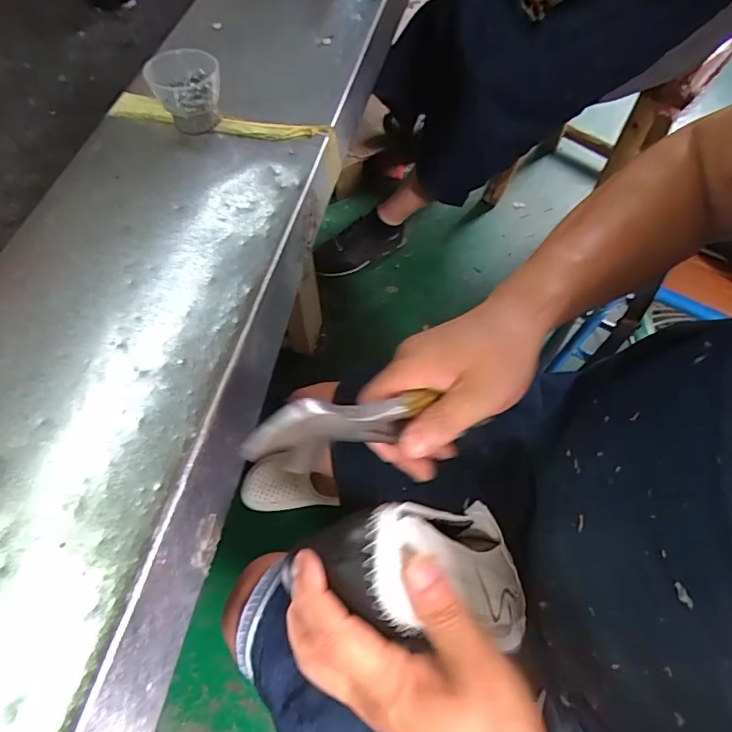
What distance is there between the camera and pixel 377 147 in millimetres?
1316

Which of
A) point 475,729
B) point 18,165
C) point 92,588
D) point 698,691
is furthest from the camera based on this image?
point 18,165

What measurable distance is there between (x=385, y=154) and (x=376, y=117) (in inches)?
3.90

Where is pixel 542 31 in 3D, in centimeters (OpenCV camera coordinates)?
(32.2, -61.2, 87.4)

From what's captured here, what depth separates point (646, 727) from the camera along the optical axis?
282 mm

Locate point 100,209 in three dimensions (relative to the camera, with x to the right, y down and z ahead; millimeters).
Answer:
(-227, -134, 408)

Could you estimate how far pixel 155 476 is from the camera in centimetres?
31.2

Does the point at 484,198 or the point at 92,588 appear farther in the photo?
the point at 484,198

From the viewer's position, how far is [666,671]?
0.835 feet

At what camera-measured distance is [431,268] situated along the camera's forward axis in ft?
4.14

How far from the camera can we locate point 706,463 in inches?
9.88

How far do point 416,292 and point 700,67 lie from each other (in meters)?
0.72

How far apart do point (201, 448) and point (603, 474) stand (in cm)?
26.4

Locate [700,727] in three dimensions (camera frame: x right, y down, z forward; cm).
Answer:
(17.2, 18.6, 24.6)

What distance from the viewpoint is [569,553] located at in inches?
12.71

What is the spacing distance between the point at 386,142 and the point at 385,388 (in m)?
1.21

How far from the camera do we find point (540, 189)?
1402mm

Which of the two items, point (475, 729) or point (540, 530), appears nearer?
point (475, 729)

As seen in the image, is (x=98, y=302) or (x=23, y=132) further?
(x=23, y=132)

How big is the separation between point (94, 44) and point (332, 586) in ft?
2.28

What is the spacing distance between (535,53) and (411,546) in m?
0.93

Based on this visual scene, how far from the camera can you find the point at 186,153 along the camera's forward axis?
45.6 cm

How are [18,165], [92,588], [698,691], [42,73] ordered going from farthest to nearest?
[42,73] → [18,165] → [92,588] → [698,691]
